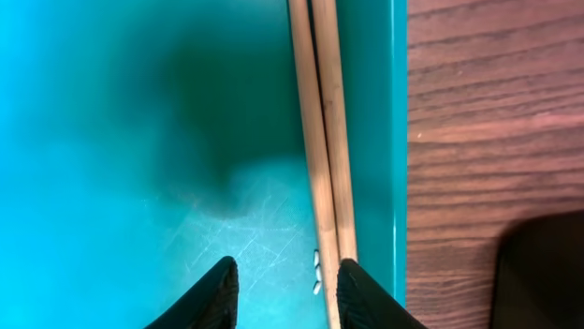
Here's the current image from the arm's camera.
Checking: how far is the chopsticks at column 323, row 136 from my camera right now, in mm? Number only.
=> 104
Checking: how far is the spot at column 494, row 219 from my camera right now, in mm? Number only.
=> 127
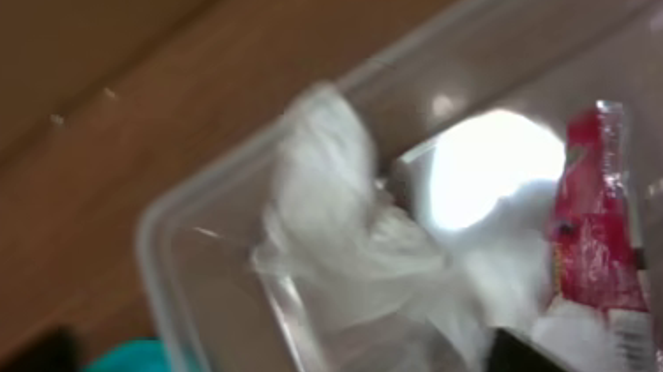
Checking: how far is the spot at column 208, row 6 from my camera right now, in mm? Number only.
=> 403
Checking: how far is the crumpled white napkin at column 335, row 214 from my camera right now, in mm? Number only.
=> 268
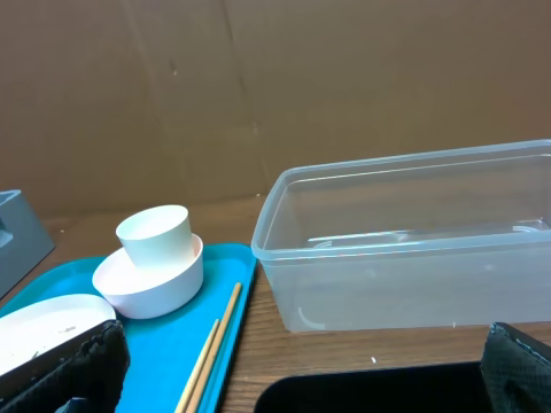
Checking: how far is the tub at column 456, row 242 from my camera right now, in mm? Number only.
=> 259
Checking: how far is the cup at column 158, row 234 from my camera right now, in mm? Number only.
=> 382
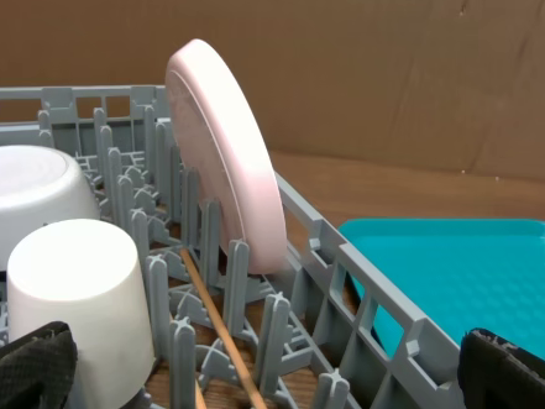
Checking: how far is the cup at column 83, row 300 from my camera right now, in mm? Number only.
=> 161
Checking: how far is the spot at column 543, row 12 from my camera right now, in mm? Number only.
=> 507
